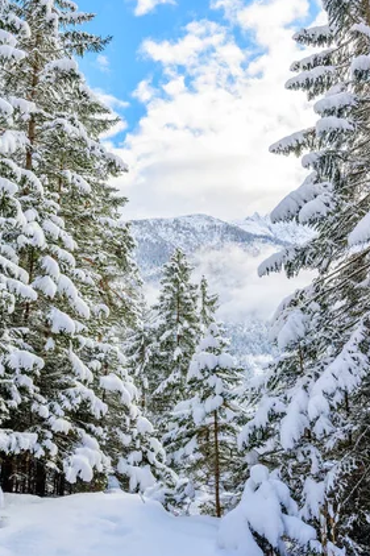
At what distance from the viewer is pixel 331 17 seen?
8907 millimetres

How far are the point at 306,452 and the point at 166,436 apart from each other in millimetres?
7675

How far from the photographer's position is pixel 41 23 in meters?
11.8

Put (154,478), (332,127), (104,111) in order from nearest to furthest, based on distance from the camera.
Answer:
(332,127), (154,478), (104,111)

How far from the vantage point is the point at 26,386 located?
914cm

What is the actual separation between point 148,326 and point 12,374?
15334mm

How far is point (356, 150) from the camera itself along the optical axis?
9.27 metres

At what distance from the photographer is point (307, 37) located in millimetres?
9755

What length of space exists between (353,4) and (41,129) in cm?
830

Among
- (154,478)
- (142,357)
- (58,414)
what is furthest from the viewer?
(142,357)

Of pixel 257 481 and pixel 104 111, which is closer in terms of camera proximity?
pixel 257 481

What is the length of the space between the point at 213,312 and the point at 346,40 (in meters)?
17.1

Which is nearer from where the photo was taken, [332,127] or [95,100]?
[332,127]

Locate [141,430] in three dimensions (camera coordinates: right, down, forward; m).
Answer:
(-1.28, 4.48, 12.56)

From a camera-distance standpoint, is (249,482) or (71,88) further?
(71,88)

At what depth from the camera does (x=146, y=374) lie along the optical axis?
2449 cm

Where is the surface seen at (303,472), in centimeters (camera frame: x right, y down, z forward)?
(247, 404, 882)

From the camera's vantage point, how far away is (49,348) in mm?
10496

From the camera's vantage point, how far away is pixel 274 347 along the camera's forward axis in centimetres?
910

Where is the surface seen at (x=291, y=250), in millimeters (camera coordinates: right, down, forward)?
(2387, -611, 9293)

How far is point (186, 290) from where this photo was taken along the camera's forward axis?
23543 mm

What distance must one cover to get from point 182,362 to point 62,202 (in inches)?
472

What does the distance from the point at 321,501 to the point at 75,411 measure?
6893mm
